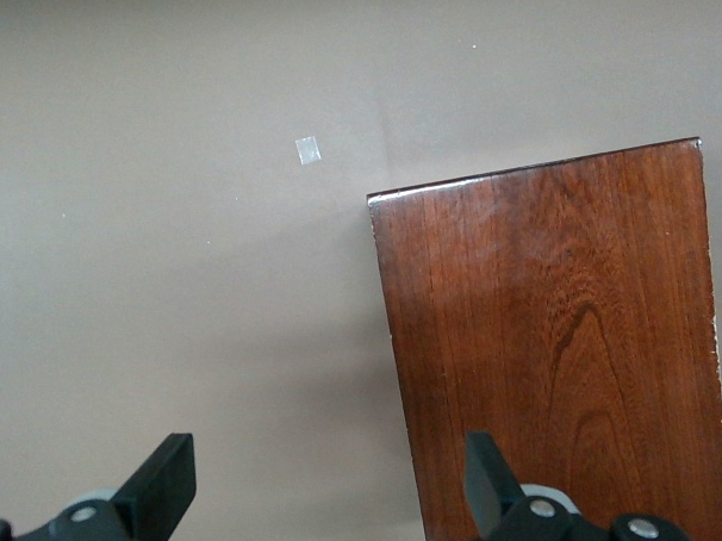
Query: Say whether the surface at (173, 210) sits closer to the lens than the surface at (539, 380) does.
1: Yes 2: No
Result: 2
Query: Quick one: the surface at (397, 433) nearer the lens than the surface at (458, 415)?
1: No 2: Yes
Result: 1
Query: Is the surface at (378, 349) set back farther from the camera than the surface at (534, 180)?
1: No 2: Yes
Result: 2
Query: The surface at (378, 349) and the surface at (539, 380): distance?
1: 245 mm 2: 480 mm
Result: 1
